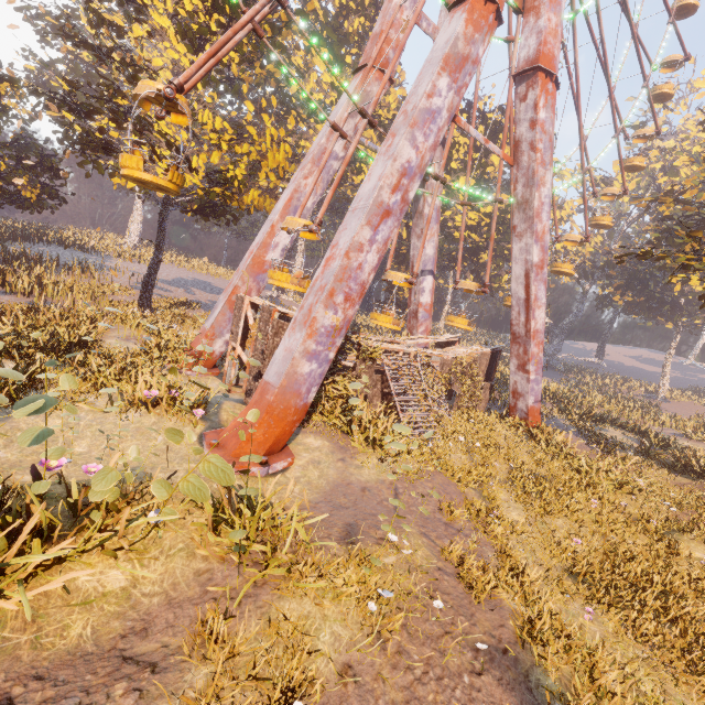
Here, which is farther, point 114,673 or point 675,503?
point 675,503

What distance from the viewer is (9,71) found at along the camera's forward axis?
13.4 meters

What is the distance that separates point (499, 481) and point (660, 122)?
2636 inches

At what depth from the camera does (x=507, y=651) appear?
5.59 meters

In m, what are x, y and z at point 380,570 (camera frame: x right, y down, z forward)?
(0.51, 3.99, 6.46)

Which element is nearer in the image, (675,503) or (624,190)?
(675,503)

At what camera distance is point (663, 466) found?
1792cm

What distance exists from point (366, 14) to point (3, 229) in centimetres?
4134

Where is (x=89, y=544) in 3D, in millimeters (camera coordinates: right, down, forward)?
(-3913, 2863, 5250)

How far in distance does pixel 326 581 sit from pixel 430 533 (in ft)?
12.4

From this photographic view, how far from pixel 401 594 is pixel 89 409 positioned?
9.39 m

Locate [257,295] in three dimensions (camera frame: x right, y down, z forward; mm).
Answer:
(-4553, -2711, 16844)

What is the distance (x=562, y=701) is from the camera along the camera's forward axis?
4.98 meters

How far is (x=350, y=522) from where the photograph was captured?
25.7 feet

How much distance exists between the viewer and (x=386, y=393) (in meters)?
15.8

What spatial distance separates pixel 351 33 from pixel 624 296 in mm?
46842

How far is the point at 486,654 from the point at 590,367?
231ft

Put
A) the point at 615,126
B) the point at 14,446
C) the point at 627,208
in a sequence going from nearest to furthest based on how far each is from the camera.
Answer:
1. the point at 14,446
2. the point at 615,126
3. the point at 627,208

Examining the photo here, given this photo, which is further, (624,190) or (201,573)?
(624,190)

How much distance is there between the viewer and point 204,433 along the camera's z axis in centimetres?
1022

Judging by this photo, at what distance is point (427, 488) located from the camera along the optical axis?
33.9 ft

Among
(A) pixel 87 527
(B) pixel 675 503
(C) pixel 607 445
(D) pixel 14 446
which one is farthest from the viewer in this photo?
(C) pixel 607 445

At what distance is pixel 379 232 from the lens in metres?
10.5
